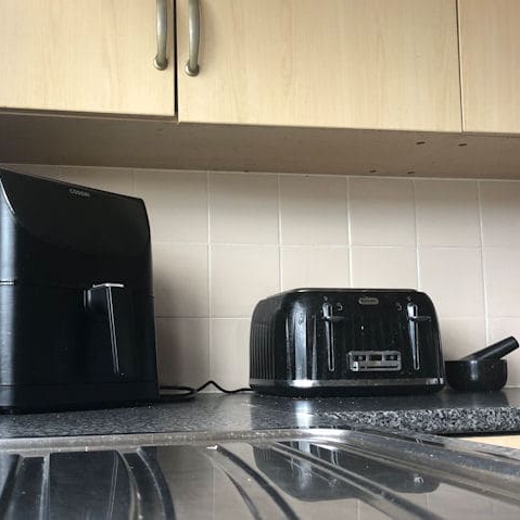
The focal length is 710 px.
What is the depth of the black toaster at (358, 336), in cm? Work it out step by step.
Edge pixels: (249, 345), (442, 345)
Actual size ≈ 29.2 cm
Apparent size = 442 - 249 = 193 px
Depth = focal length × actual size / apparent size = 710 × 29.2 / 193 = 107.4 cm
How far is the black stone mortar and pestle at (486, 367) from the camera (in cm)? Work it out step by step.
Edge pixels: (445, 375), (519, 346)
Actual size ≈ 13.1 cm
Apparent size = √((519 - 445)² + (375 - 346)²) = 79 px
Depth = focal length × actual size / apparent size = 710 × 13.1 / 79 = 117.7 cm
